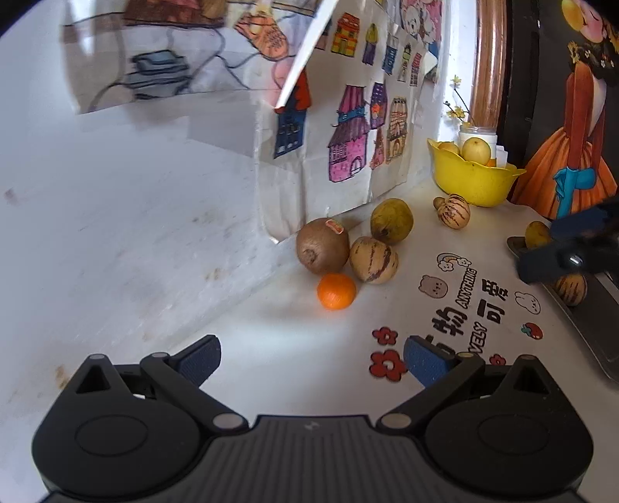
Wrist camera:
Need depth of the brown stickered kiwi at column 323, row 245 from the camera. 266 millimeters.
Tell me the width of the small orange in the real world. 34 millimeters.
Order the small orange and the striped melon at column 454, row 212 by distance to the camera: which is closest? The small orange.
